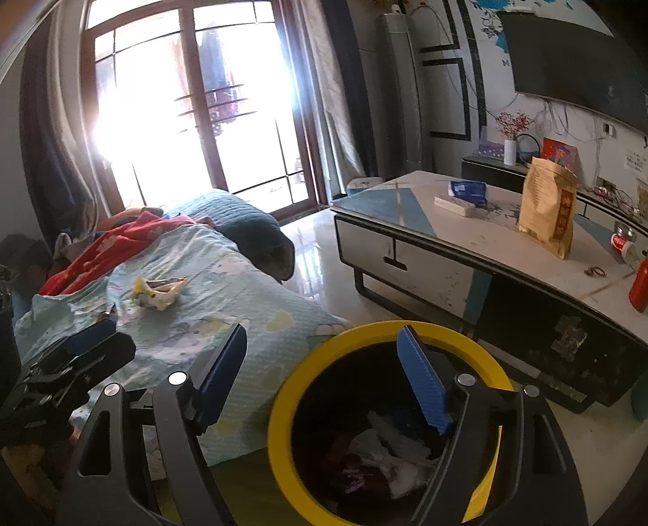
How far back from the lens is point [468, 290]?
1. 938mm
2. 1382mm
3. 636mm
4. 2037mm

3.

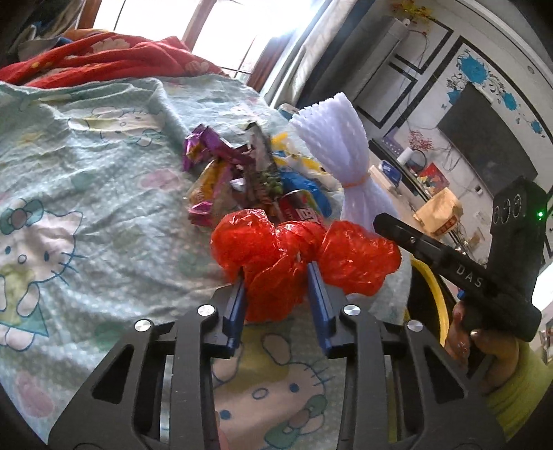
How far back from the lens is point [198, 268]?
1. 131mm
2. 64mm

1.

